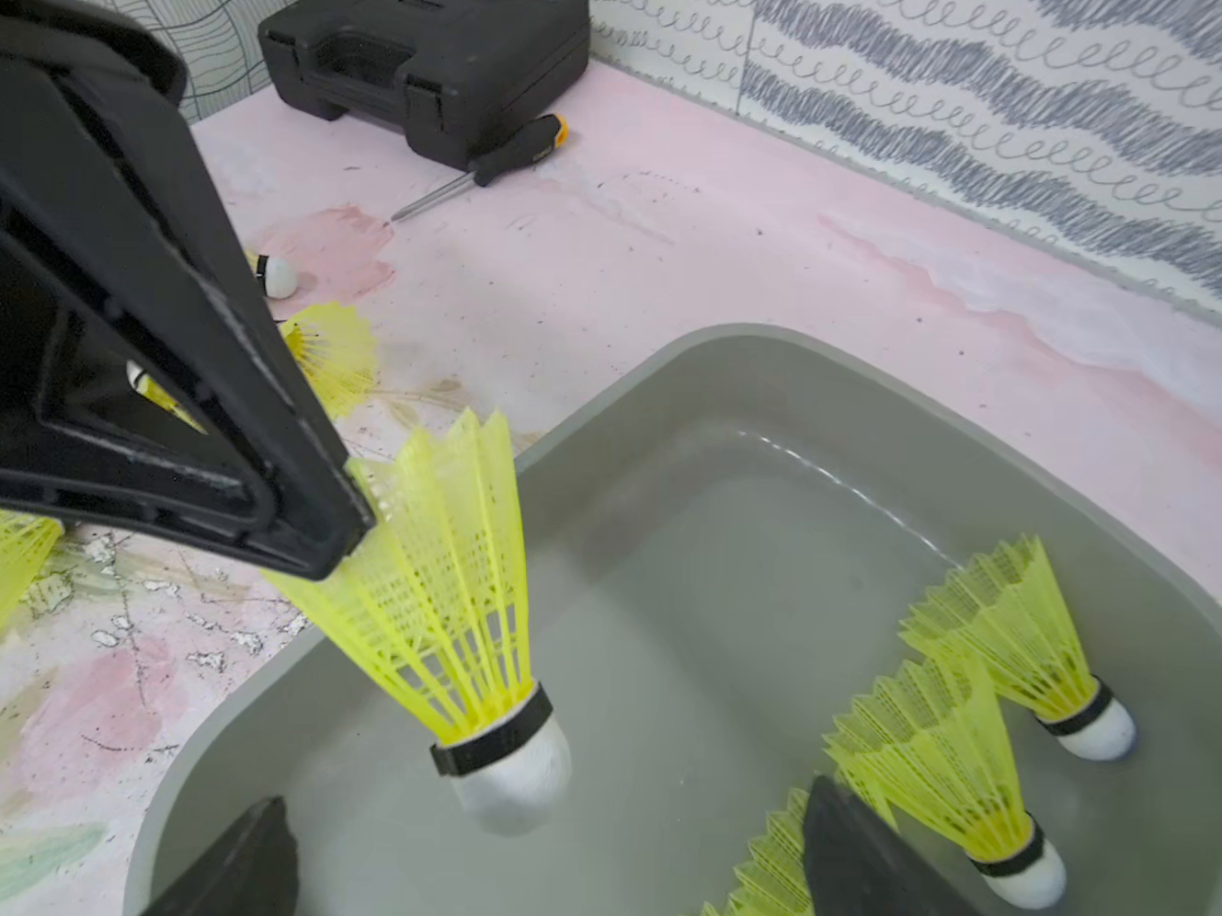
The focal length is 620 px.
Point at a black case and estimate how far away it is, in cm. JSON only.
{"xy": [433, 43], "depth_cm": 48.6}
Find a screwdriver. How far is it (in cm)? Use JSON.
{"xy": [537, 139], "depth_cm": 48.7}
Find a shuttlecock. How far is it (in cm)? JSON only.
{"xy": [997, 611], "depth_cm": 23.3}
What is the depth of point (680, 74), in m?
0.57
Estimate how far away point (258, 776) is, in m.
0.24
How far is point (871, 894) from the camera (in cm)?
7.7
